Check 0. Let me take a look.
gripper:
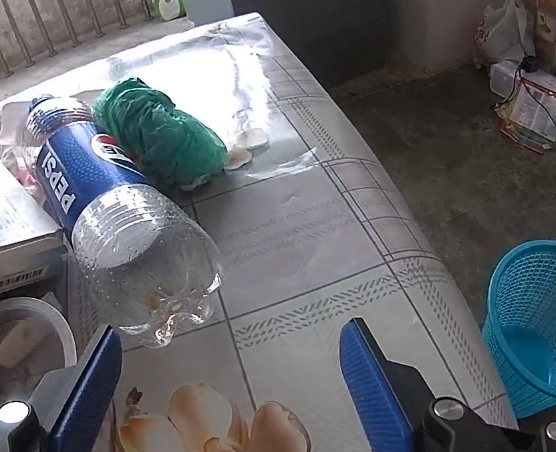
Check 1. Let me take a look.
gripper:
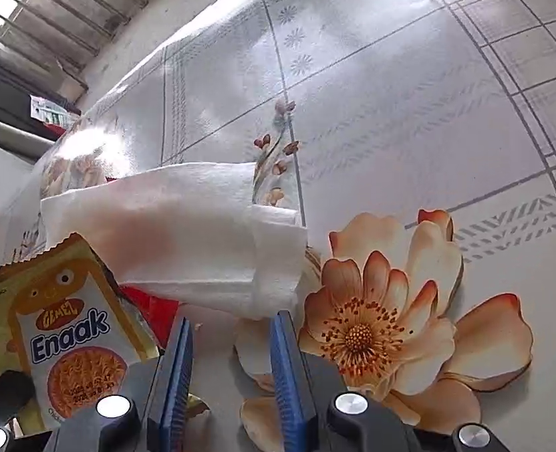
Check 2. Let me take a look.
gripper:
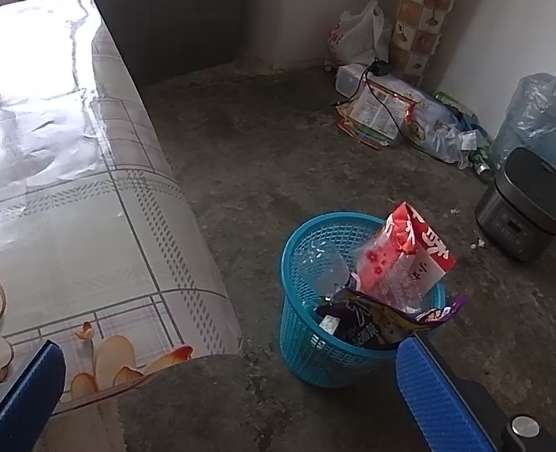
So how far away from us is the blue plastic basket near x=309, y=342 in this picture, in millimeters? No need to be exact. The depth is 552 millimeters.
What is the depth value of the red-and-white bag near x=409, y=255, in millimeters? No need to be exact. That's 581 millimeters.
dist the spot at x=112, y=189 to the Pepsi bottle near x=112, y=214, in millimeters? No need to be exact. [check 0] Somewhere around 21 millimeters.
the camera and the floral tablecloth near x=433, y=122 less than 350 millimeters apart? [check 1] yes
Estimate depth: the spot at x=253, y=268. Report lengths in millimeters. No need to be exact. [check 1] Roughly 150 millimeters.
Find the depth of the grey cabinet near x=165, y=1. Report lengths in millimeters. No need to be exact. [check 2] Approximately 1046 millimeters.
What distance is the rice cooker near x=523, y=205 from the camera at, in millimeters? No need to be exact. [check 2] It's roughly 878 millimeters from the lens.
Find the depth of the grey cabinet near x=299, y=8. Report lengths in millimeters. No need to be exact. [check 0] Maybe 1023 millimeters.
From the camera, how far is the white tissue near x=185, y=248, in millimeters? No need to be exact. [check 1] 162 millimeters or so.
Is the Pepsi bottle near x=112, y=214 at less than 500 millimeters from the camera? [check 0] yes
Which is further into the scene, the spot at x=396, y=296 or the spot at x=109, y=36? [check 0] The spot at x=109, y=36, it's more distant.
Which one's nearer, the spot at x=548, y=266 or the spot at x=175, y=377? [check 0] It looks like the spot at x=175, y=377 is nearer.
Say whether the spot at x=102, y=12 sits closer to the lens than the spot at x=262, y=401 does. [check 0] no
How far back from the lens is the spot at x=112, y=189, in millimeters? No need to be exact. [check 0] The depth is 201 millimeters.
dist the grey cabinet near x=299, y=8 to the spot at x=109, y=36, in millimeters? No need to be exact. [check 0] About 1439 millimeters, straight-line.
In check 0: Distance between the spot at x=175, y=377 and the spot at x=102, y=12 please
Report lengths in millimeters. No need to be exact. Close to 2332 millimeters.
